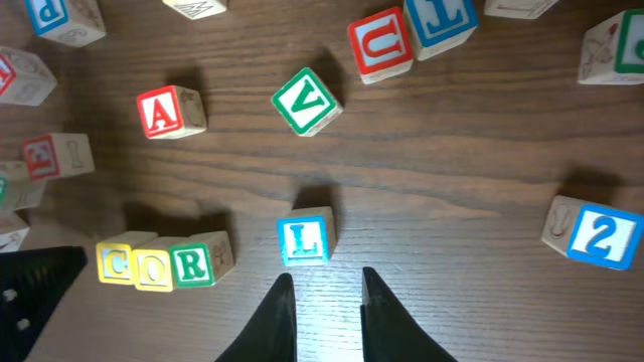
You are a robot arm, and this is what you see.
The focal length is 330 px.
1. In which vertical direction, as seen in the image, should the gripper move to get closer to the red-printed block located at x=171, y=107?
up
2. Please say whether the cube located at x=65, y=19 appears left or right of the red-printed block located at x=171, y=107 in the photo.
left
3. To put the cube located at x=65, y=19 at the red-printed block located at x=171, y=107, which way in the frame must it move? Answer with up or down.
down
